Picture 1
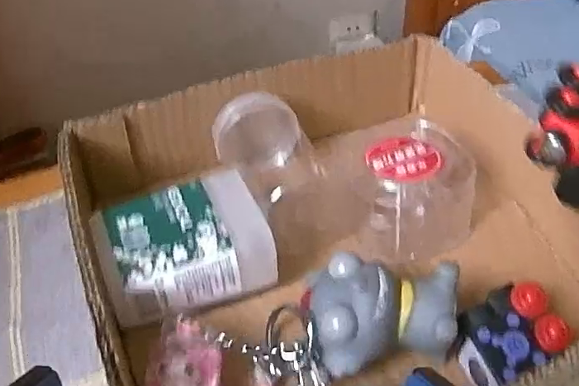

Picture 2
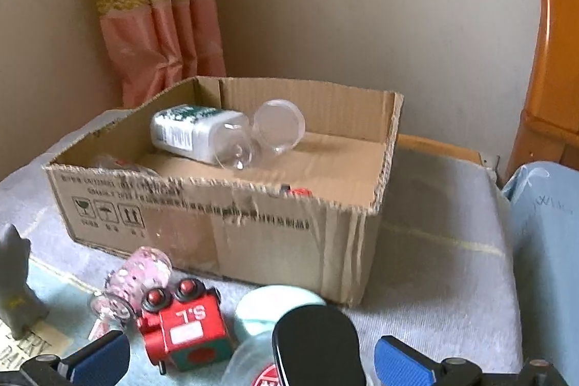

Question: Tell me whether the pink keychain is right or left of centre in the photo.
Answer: Left.

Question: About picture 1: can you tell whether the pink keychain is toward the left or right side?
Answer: Left.

